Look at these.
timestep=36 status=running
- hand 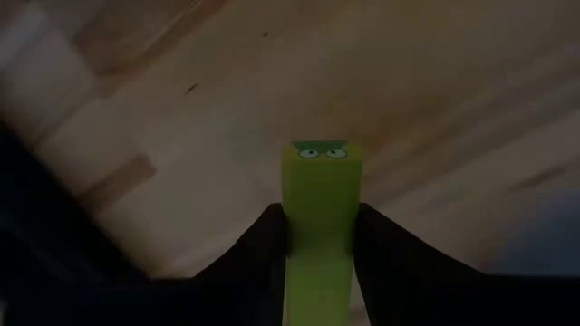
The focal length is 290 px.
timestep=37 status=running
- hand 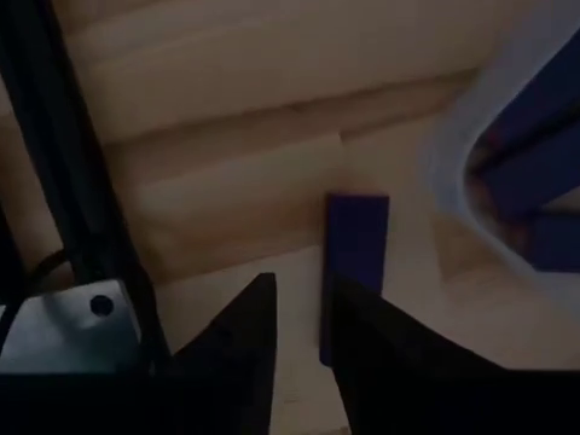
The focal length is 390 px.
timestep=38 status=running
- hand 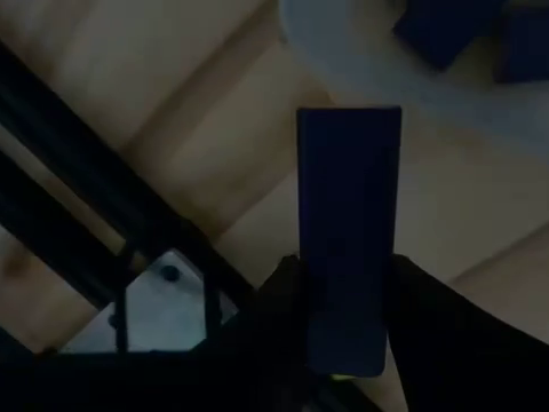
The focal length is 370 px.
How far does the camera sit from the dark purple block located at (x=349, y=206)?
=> 9 centimetres.
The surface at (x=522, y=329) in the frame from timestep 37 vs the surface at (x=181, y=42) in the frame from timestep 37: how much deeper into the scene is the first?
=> 3 centimetres.
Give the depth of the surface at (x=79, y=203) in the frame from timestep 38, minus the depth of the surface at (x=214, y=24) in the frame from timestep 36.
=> 10 centimetres.
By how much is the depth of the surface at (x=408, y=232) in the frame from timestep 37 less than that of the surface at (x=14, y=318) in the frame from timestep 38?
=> 9 centimetres.
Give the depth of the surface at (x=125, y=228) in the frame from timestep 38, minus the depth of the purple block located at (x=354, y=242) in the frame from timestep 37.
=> 3 centimetres.
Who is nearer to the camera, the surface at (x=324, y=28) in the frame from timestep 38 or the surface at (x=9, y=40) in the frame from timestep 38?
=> The surface at (x=324, y=28) in the frame from timestep 38.
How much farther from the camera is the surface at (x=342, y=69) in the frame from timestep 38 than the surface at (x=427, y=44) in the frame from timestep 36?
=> 4 centimetres.
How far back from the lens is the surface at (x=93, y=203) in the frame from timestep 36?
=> 16 centimetres.
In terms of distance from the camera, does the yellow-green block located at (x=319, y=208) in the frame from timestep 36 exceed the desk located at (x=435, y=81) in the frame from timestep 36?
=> No.
